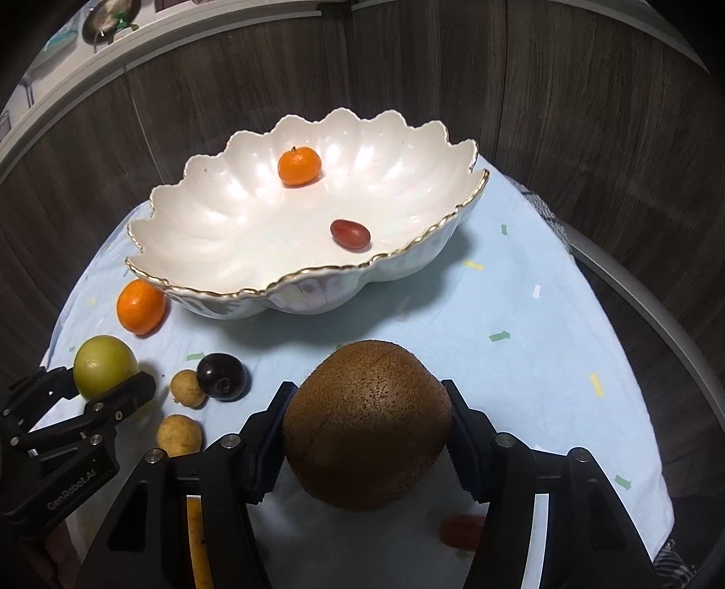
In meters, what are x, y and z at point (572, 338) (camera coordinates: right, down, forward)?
(0.129, 0.017, 0.139)

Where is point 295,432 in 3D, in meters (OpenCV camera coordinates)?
(-0.022, 0.037, 0.077)

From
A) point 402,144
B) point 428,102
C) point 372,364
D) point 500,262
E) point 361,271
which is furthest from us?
point 428,102

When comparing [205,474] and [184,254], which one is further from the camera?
[184,254]

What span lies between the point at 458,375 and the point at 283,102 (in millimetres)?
585

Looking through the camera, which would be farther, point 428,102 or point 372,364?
point 428,102

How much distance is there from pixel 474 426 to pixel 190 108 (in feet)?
1.950

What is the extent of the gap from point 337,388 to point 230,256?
17.8 cm

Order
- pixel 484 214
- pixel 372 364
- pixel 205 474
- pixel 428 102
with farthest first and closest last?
pixel 428 102, pixel 484 214, pixel 372 364, pixel 205 474

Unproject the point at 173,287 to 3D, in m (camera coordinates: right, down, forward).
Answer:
(-0.083, -0.010, 0.099)

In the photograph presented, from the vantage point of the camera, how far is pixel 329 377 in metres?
0.083

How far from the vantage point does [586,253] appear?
0.286m

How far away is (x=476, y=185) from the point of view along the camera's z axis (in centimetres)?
14.1

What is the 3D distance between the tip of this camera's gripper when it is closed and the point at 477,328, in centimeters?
7.4

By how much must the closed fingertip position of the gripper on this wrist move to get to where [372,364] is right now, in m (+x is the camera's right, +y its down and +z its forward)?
(0.001, -0.021, -0.047)

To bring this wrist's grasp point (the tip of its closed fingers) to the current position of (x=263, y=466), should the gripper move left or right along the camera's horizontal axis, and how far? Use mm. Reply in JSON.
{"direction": "left", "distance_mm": 30}

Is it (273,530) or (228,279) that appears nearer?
(273,530)

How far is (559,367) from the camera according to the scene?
0.428 ft

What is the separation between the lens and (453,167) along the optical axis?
19.2cm

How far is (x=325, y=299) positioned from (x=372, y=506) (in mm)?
85

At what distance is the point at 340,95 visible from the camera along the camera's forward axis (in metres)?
0.485

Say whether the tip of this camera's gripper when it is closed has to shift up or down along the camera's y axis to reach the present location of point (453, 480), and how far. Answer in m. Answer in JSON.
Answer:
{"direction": "down", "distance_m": 0.040}

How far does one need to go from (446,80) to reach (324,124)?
220 mm

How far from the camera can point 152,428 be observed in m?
0.126

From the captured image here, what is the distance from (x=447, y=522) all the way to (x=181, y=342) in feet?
0.637

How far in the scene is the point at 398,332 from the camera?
0.159 metres

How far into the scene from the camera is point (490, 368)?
0.451ft
